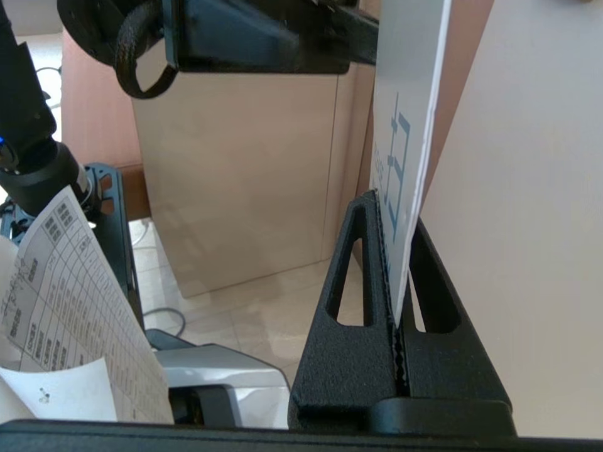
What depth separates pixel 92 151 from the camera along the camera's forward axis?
0.767 metres

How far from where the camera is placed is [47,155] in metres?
0.466

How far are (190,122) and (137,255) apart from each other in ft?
1.913

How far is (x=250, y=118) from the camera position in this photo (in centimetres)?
75.5

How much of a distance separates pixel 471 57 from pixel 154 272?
0.958m

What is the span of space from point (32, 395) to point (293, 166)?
703 mm

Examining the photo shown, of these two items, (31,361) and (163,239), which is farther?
(163,239)

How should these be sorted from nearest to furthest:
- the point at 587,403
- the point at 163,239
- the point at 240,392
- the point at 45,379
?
1. the point at 45,379
2. the point at 587,403
3. the point at 240,392
4. the point at 163,239

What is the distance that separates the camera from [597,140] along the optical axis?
12.91 inches

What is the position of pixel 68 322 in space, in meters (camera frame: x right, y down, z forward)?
(-0.164, 0.069, 0.296)

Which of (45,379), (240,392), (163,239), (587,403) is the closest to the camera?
(45,379)

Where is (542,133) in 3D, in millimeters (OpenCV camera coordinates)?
(243, -94, 381)

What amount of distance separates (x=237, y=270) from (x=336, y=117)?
478mm

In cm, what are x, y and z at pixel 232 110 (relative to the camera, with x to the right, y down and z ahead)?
(-12.2, -20.5, 73.0)

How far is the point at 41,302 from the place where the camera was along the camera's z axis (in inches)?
10.59

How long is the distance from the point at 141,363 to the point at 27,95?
28.4cm

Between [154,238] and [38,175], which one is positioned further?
[154,238]

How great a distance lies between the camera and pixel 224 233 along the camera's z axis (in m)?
0.949

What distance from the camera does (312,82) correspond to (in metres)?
0.743

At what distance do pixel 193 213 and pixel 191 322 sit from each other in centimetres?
32.2

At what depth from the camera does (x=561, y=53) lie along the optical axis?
0.340 m

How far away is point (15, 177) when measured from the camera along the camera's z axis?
1.526ft

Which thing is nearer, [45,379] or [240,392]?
[45,379]
